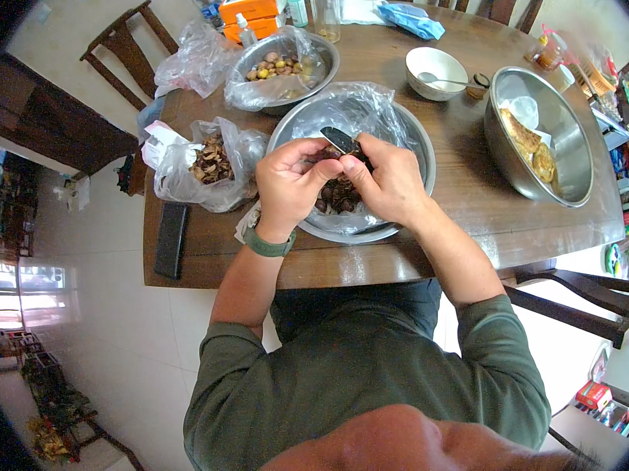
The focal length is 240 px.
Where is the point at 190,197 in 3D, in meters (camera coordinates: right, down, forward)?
(-0.200, -0.061, 0.350)

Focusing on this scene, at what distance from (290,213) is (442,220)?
189mm

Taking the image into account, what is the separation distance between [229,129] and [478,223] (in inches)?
19.23

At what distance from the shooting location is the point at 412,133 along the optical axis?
1.170 feet

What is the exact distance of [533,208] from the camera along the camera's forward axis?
375mm

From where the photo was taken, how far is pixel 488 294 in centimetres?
29.4

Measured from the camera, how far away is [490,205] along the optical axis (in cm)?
38.5

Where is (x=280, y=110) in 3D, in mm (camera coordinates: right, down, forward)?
(-73, -256, 444)

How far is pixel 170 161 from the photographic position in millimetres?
357

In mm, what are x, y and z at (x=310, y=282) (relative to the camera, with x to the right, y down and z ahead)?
(-8, 83, 425)

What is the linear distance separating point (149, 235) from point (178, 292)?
1.111 meters

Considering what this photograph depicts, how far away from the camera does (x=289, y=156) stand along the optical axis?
0.248m

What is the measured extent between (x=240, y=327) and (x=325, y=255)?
0.189 meters

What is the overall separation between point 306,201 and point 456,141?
0.377 m

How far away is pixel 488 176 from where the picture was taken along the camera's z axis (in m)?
0.390

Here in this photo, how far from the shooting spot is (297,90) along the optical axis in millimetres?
423

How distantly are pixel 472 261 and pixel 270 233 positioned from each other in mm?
282

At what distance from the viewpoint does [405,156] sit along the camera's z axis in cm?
24.2
